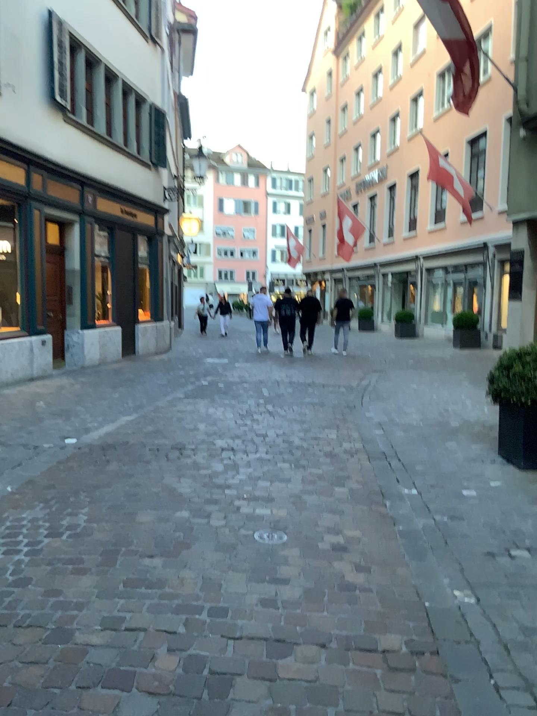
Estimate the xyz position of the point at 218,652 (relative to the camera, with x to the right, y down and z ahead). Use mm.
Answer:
(-180, 1102, 2178)

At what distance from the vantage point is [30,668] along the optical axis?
2070 millimetres

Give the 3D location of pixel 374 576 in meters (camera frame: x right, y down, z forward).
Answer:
(0.52, 1.09, 2.87)

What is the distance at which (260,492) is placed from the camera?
4.07 metres

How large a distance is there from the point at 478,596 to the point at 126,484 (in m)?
2.47

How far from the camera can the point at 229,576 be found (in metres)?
2.80

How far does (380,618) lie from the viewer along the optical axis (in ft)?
8.15

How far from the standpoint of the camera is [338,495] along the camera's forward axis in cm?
409

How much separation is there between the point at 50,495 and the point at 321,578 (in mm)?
2100

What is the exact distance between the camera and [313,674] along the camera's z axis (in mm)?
2057

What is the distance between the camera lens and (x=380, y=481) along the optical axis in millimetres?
4449

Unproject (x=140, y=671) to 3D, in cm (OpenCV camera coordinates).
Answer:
(-44, 110, 204)

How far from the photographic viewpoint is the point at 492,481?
176 inches

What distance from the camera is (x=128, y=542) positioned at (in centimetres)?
316

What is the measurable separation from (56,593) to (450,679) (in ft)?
5.43
